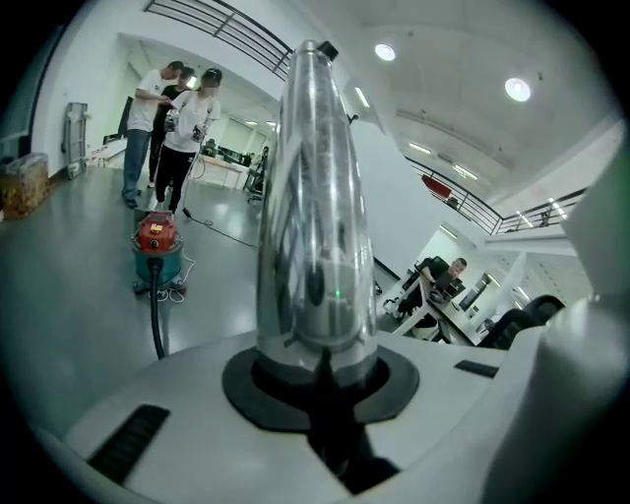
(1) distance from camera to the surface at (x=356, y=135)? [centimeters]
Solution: 407.6
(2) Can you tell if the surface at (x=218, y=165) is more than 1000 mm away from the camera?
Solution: Yes.
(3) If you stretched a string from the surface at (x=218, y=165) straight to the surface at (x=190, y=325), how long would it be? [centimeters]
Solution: 346.4
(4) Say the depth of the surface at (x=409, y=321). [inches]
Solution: 36.4
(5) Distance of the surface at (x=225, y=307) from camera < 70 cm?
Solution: No.
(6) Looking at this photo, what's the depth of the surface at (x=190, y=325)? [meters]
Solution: 0.684
